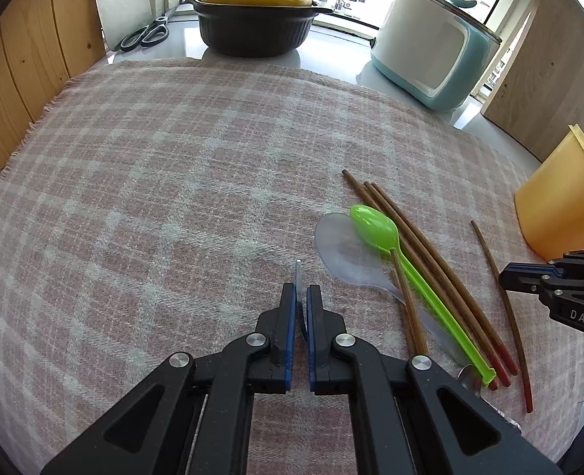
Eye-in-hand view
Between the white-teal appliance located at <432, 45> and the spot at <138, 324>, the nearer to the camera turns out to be the spot at <138, 324>.
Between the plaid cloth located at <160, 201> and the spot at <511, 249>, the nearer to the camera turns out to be the plaid cloth located at <160, 201>.
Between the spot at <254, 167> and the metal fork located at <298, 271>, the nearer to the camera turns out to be the metal fork located at <298, 271>.
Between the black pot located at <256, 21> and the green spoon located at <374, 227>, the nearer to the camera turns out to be the green spoon.
